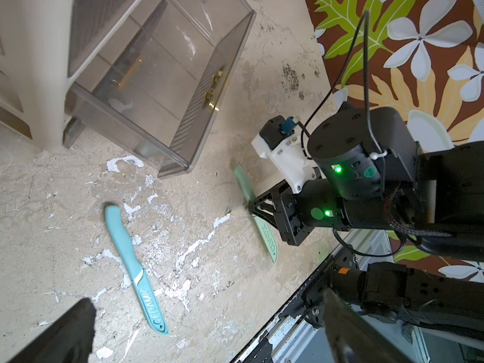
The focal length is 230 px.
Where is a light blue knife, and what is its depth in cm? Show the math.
Location: (120, 236)
Edges: (107, 204), (160, 333)
Span in pixels = sqrt((160 - 107)**2 + (333 - 204)**2) = 139 px
Actual span ~ 16.5 cm
Distance = focal length * actual span / span in pixels = 230 * 16.5 / 139 = 27.3 cm
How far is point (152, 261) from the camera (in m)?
0.30
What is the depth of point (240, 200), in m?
0.40
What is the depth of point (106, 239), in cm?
27.8
